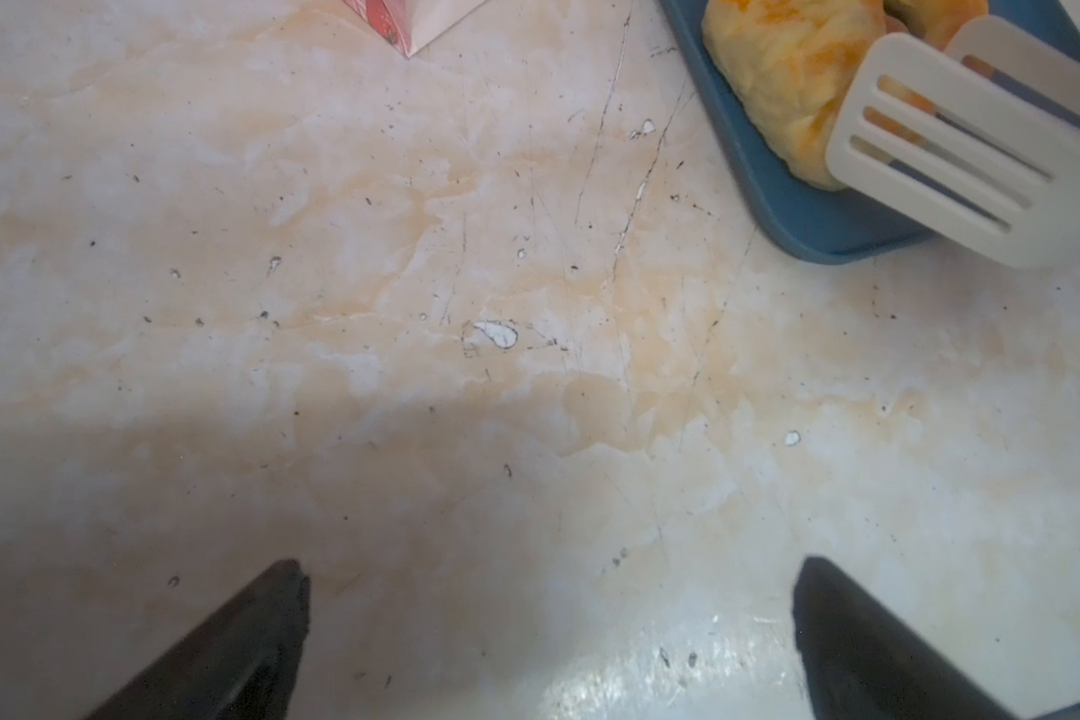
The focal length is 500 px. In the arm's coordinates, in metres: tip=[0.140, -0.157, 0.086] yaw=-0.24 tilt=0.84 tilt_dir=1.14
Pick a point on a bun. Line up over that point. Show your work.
Bun: at (782, 47)
Where the gripper would land: (493, 551)
Gap right in the picture ~ 0.108 m
Gap up in the picture ~ 0.180 m
Picture right, in the arm's axes = (cos(yaw), sin(yaw)) = (cos(-0.24), sin(-0.24)) = (0.971, -0.238)
Picture up, in the arm's axes = (-sin(yaw), cos(yaw)) = (0.238, 0.971)
Move = gap right * picture right + gap up * picture up = 0.108 * (0.971, -0.238) + 0.180 * (0.238, 0.971) = (0.148, 0.149) m
Target = tip + move = (0.140, -0.157) + (0.148, 0.149) = (0.288, -0.008) m
Length of the move = sqrt(0.148**2 + 0.149**2) = 0.210 m
Lined up to begin with (within 0.02 m)? 0.210 >= 0.02, so no
